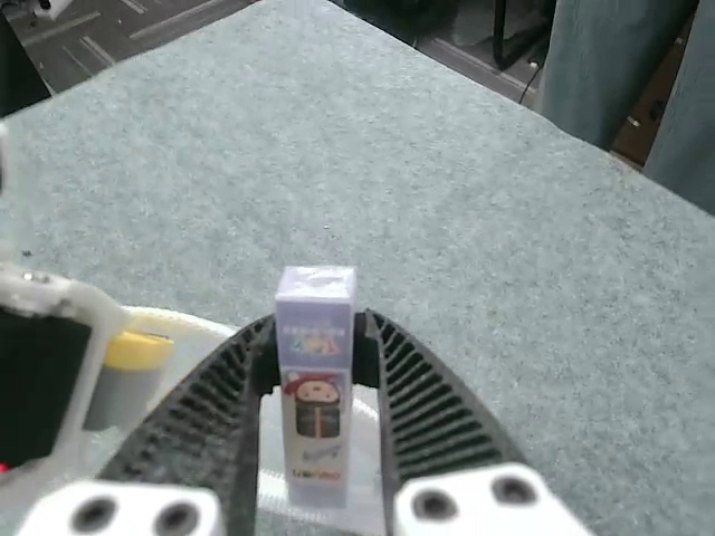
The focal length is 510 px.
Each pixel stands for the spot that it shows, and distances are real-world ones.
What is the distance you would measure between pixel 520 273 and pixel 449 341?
0.272 feet

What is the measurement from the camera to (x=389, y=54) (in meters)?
0.560

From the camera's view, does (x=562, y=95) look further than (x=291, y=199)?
Yes

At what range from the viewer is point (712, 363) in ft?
1.124

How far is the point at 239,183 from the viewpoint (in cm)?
45.6

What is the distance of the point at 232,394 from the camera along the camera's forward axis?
10.6 centimetres

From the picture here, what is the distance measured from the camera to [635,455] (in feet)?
1.019

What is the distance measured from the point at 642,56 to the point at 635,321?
1.665 feet

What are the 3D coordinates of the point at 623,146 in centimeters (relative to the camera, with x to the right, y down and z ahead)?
(58.1, -24.4, 108.3)

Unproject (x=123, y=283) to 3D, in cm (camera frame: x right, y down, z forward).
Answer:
(-17.7, 1.7, 39.8)

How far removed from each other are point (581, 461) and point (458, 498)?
27.8 cm

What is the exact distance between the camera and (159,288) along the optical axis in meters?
0.394

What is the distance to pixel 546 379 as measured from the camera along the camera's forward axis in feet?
1.116

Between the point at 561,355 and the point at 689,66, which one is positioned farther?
the point at 689,66

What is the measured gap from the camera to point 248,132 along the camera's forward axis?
49.5 centimetres

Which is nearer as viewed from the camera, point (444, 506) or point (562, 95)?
point (444, 506)

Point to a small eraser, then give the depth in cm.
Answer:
(315, 297), 11.9 cm

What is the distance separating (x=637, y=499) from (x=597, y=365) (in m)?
0.084
